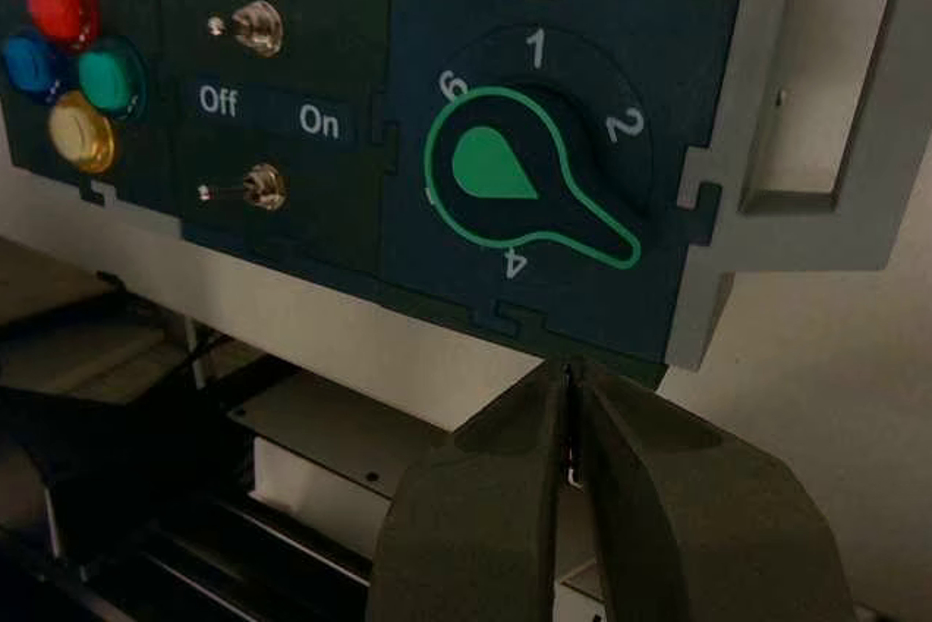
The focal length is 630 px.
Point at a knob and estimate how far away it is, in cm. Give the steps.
Position in the image: (518, 189)
Edge pixels: (425, 152), (608, 183)
Size in pixels = sqrt((608 - 425)^2 + (183 - 152)^2) = 186 px
True size: about 5.0 cm
Depth = focal length * true size / size in pixels = 630 * 5.0 / 186 = 16.9 cm
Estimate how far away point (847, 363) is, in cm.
24.5
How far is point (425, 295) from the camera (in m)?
0.208
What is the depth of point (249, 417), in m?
0.546
